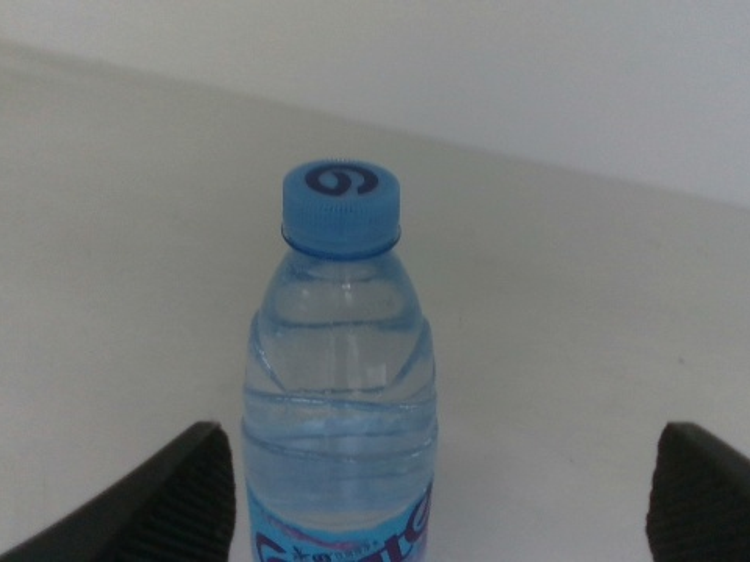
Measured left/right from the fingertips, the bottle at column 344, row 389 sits 2.5 centimeters to the left.
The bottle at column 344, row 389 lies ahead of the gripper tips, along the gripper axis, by 7.1 centimeters.
